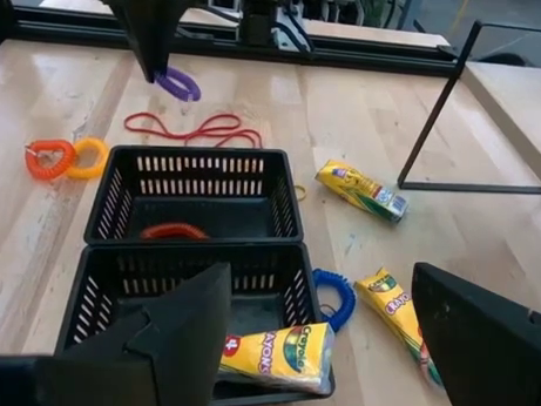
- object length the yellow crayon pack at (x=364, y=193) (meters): 0.092
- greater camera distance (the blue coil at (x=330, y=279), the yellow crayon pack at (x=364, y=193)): yellow crayon pack
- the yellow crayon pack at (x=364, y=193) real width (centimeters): 3.0
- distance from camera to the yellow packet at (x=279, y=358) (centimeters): 21.5
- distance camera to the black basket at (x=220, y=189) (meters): 0.370
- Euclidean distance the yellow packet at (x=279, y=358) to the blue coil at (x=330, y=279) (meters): 0.119
